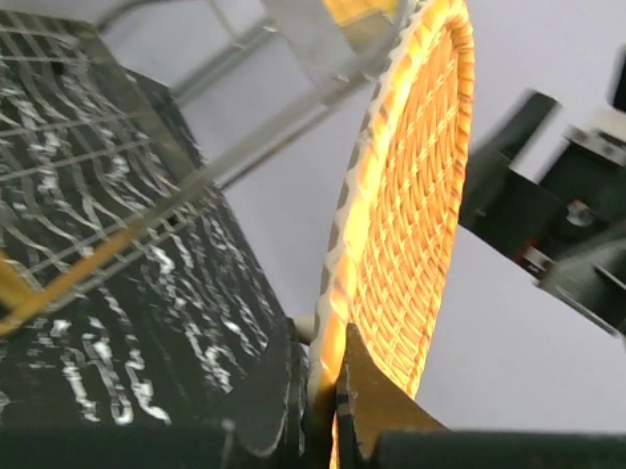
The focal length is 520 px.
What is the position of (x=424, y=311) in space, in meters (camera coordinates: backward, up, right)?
(-0.250, -0.038, 0.055)

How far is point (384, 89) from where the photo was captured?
0.117 m

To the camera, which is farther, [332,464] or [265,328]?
[265,328]

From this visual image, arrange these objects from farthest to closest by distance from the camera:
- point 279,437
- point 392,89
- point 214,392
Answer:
point 214,392
point 392,89
point 279,437

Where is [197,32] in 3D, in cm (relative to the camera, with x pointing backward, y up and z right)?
(-89.1, 33.7, -19.2)

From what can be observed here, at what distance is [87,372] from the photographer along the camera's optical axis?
0.490 m

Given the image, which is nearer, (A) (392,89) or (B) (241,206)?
(A) (392,89)

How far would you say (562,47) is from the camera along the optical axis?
0.790 metres

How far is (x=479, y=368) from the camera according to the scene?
2.747ft

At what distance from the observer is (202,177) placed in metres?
0.318

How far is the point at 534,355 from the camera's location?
31.96 inches

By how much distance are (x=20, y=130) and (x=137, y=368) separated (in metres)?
0.296

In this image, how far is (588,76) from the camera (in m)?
0.779

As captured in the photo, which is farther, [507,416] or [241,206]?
[241,206]

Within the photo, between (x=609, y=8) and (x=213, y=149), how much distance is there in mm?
691

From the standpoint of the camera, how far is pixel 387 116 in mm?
114

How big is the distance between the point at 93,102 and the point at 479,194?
1.996 ft

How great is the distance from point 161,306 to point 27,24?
38.1 centimetres

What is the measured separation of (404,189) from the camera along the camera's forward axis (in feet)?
0.647

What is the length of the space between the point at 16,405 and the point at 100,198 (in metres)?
0.296

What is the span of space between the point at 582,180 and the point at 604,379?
0.598 metres

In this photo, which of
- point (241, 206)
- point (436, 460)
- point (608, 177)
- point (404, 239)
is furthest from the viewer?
point (241, 206)

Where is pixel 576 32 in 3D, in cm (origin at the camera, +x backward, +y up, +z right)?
(-78.4, 30.6, 39.9)
